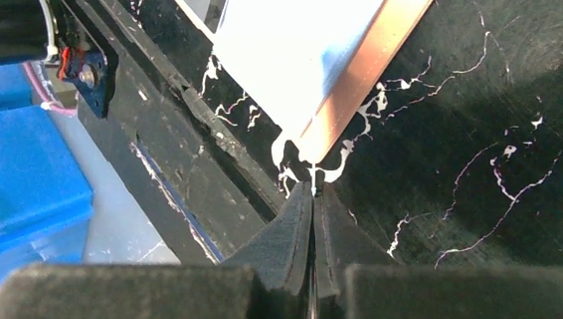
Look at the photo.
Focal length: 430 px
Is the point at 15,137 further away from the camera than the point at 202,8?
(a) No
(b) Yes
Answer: b
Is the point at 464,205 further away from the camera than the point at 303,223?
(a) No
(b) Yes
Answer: b
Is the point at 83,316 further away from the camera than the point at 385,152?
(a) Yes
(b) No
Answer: b
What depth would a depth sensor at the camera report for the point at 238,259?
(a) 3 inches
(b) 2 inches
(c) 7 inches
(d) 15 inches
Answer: a
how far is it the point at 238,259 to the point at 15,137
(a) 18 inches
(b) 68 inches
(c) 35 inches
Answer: a
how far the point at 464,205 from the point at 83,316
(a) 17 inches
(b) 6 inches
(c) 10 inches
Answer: b
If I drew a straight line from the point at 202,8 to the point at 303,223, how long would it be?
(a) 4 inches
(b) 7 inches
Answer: b
